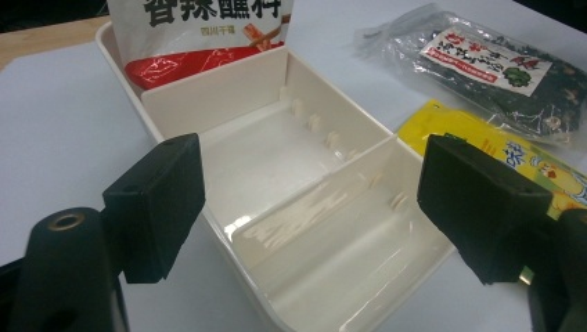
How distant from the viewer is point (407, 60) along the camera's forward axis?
1.147 feet

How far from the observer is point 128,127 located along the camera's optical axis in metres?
0.26

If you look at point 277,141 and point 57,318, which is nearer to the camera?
point 57,318

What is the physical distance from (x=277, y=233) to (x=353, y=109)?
0.360 feet

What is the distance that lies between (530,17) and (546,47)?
97 mm

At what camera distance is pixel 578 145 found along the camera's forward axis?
293mm

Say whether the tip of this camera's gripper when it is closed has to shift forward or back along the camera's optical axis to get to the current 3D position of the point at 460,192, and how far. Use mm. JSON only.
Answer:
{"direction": "back", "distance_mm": 21}

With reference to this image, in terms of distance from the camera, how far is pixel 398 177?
21.9 centimetres

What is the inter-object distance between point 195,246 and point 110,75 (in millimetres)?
217

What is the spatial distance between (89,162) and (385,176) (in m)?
0.23

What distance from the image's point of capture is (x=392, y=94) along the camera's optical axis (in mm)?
326

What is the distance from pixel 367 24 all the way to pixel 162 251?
431 mm

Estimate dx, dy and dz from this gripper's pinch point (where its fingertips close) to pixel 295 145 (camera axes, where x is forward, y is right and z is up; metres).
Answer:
(0.156, -0.003, 0.013)

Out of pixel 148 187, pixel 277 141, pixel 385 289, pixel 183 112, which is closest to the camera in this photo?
pixel 148 187

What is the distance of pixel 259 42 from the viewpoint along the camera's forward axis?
24.8cm

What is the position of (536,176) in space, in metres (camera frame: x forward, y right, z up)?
(0.246, 0.201, -0.008)

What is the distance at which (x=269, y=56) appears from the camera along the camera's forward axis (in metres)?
0.25

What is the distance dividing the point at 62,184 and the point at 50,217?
0.637 feet

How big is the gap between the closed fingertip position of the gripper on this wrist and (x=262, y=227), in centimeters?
7.5

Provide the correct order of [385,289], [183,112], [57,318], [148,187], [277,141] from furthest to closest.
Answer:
[277,141] → [183,112] → [385,289] → [148,187] → [57,318]

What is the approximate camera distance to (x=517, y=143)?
0.27 meters

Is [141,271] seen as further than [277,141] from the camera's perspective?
No

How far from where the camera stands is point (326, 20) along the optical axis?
1.365 feet

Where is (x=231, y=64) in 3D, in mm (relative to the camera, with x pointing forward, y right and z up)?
(230, -47, 78)

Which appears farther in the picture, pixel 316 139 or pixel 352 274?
pixel 316 139

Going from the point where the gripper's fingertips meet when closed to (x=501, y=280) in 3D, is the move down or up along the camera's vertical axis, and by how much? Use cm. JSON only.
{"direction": "down", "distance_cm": 3.5}

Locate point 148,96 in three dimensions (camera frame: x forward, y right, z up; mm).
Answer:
(203, -98, 48)
